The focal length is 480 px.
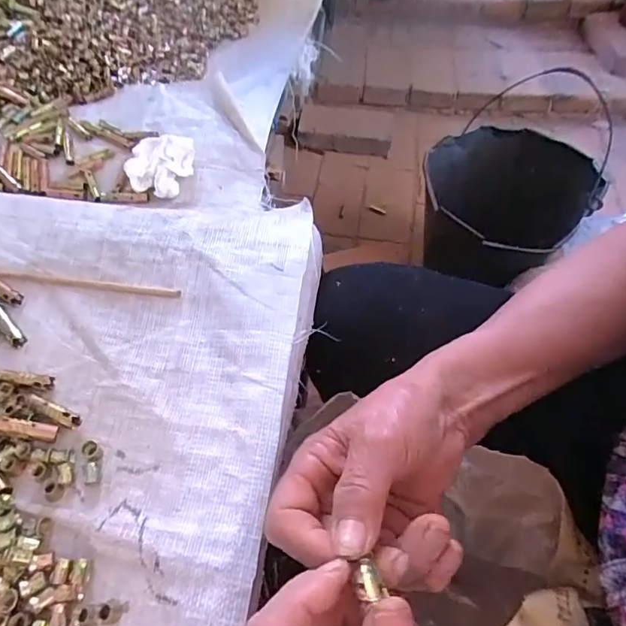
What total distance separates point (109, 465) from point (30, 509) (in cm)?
5.1

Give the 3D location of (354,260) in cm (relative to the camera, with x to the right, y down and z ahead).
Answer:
(7.9, -10.4, 94.9)

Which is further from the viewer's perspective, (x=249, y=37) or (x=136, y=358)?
(x=249, y=37)

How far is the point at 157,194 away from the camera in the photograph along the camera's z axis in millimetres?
445

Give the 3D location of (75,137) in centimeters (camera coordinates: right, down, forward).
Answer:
(-24.7, -18.3, 48.2)

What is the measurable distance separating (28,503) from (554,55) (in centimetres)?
194.7

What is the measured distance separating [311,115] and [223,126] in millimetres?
830

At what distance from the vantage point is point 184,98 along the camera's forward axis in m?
0.506

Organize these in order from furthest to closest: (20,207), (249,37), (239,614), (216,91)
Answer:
(249,37) → (216,91) → (20,207) → (239,614)

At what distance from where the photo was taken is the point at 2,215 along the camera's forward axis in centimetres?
41.8

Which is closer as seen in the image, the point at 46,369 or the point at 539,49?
the point at 46,369

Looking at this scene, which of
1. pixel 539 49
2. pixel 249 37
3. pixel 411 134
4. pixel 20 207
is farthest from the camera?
pixel 539 49

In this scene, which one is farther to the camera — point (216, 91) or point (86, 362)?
point (216, 91)

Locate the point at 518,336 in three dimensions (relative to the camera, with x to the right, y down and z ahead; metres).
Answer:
(0.132, 0.015, 0.322)

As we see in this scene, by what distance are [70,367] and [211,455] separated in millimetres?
126

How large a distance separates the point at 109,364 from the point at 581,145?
154.4 cm

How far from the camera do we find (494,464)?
374 millimetres

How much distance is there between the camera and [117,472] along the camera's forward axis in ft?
1.014

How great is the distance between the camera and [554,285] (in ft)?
1.113

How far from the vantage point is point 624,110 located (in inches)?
57.92

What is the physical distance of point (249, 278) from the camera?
37.4 cm

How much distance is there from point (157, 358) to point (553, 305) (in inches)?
11.05

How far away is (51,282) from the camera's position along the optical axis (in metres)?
0.381
